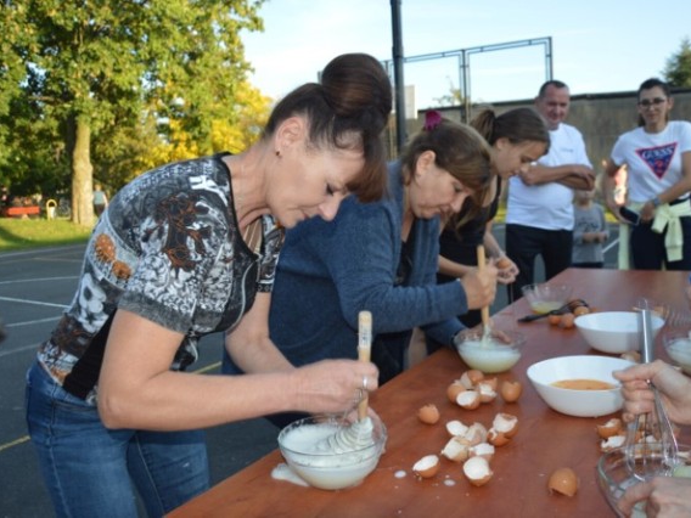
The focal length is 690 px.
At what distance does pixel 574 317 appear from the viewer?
2.36 m

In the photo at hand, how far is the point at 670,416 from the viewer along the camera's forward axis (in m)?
1.34

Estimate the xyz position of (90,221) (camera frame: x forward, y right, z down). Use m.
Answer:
(17.60, -6.43, -0.94)

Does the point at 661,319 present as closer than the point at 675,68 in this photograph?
Yes

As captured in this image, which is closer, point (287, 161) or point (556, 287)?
point (287, 161)

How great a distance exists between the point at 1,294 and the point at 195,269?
7.95 metres

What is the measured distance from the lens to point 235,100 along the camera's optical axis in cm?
1805

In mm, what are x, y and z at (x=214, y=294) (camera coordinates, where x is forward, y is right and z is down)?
(1299, -245, 67)

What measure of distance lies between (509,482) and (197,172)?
792mm

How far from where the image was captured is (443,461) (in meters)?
1.32

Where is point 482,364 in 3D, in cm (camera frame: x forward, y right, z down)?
(184, 37, 28)

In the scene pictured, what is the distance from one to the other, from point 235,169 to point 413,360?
2.10 meters

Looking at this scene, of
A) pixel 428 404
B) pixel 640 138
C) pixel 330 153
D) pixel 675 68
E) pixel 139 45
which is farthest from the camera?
pixel 675 68

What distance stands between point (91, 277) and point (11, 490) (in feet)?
6.93

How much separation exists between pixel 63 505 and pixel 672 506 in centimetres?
116

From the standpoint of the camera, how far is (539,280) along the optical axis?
7.81 metres

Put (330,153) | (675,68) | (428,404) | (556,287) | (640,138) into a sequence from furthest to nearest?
(675,68)
(640,138)
(556,287)
(428,404)
(330,153)

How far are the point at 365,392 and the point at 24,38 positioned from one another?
15.6 meters

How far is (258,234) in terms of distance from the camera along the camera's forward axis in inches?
58.5

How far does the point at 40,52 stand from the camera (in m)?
15.7

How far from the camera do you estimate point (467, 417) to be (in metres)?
1.55

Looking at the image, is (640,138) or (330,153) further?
(640,138)

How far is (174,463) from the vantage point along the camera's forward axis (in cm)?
168
